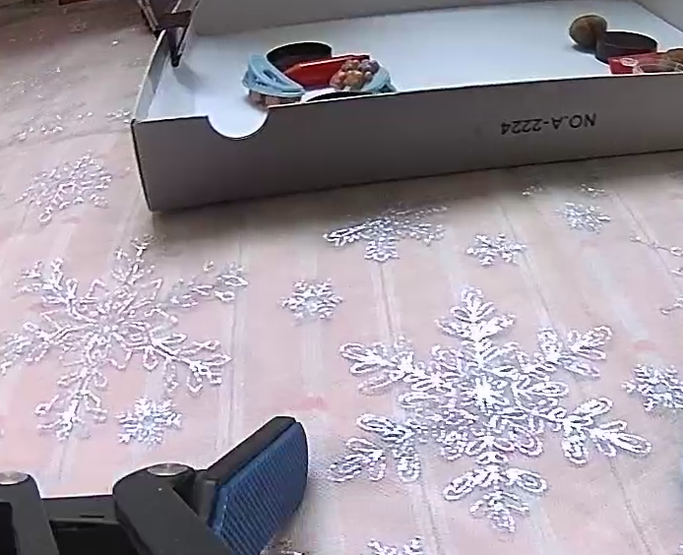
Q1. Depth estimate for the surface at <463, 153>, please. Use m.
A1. approx. 0.26 meters

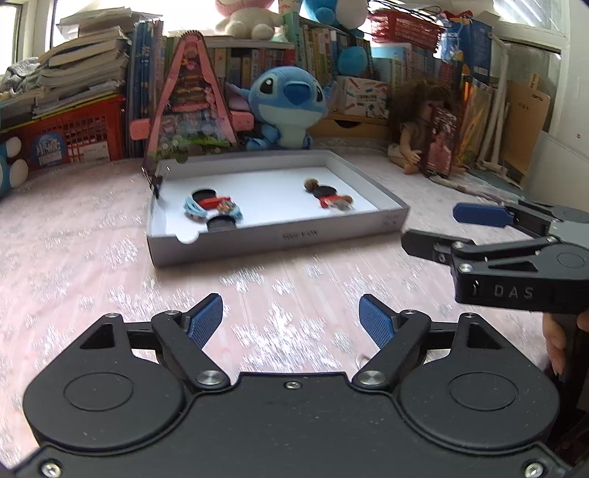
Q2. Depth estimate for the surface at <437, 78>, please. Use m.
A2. approx. 0.65 meters

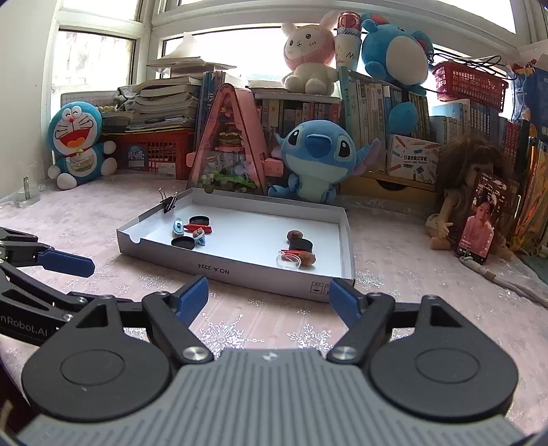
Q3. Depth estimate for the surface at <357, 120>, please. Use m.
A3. approx. 0.57 meters

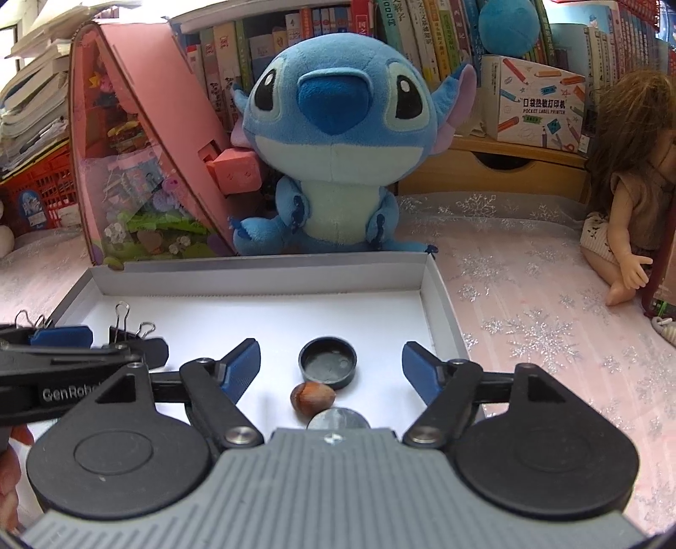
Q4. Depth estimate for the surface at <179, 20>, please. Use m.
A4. approx. 0.24 meters

